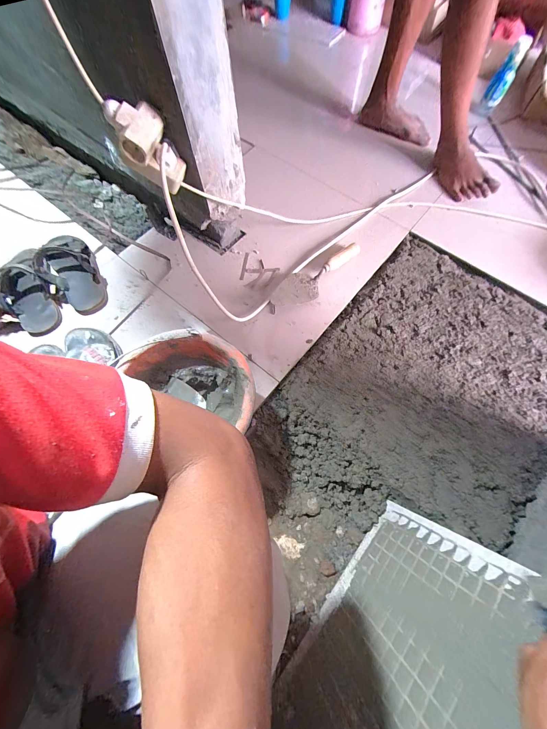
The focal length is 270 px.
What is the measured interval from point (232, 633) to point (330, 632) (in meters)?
0.451

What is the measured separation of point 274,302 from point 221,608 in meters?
0.616

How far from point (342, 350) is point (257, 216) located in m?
0.418

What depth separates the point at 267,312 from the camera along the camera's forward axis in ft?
2.282

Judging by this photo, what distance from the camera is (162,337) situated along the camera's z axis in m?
0.507

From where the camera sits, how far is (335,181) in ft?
4.203

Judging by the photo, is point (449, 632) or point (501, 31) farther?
point (501, 31)

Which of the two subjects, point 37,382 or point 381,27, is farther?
point 381,27

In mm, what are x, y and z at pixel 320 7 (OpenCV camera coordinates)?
(162, -1205, 939)

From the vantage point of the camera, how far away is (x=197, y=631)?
14.6 cm

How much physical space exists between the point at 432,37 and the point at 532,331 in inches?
45.56

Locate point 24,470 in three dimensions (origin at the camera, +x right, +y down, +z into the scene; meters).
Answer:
(-0.140, 0.060, 0.155)

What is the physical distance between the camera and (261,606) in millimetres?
164

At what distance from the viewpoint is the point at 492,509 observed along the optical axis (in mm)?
535

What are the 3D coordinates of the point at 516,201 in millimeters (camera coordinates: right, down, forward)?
(668, -447, 744)

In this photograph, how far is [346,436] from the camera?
0.593 meters

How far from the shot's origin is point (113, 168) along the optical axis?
807 mm

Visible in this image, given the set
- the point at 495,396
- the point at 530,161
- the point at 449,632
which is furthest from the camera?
the point at 530,161

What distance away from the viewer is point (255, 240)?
0.810 m

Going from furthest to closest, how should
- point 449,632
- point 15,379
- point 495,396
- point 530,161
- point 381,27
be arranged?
point 381,27
point 530,161
point 495,396
point 449,632
point 15,379

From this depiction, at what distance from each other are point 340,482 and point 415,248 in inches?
25.61

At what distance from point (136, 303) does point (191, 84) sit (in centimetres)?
45.4

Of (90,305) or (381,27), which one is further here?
(381,27)
